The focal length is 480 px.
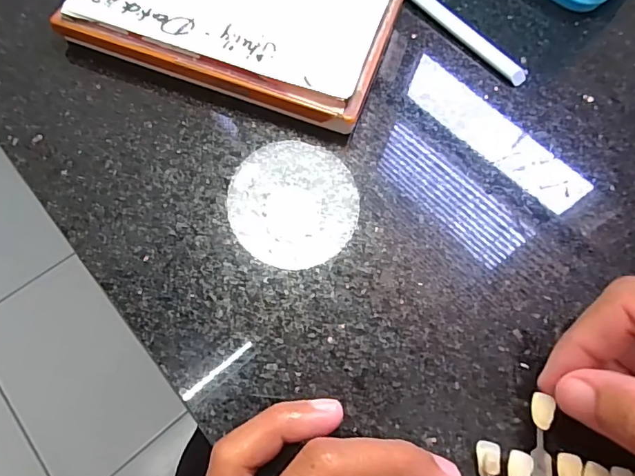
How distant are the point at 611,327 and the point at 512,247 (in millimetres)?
57

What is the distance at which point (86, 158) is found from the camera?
205 mm

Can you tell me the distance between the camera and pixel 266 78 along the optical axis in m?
0.21

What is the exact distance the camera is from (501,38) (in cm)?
26.3

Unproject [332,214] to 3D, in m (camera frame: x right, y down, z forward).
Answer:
(0.006, -0.010, 0.207)

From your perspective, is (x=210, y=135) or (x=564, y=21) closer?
(x=210, y=135)

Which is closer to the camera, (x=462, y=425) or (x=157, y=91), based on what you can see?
(x=462, y=425)

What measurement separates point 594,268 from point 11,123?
26.5cm

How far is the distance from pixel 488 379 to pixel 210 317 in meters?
0.11

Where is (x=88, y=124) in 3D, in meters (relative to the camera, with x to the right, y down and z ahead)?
(-0.107, -0.053, 0.212)

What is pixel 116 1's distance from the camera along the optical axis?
0.712 feet

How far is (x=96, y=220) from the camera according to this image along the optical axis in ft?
0.64

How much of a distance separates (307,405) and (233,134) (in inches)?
4.86

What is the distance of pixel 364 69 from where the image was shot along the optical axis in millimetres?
220

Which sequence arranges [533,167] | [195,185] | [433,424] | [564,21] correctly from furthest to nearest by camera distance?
[533,167], [564,21], [195,185], [433,424]

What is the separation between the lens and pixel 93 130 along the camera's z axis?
21.1 centimetres

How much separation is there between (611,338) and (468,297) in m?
0.05

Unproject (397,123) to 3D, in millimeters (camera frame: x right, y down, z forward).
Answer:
(39, -56, 231)

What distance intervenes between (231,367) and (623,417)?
0.411 feet

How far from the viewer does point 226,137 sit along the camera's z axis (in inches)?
8.57

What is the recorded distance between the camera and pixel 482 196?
219 millimetres

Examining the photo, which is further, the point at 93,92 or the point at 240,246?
the point at 93,92

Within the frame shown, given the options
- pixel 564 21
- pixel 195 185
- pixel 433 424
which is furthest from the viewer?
pixel 564 21
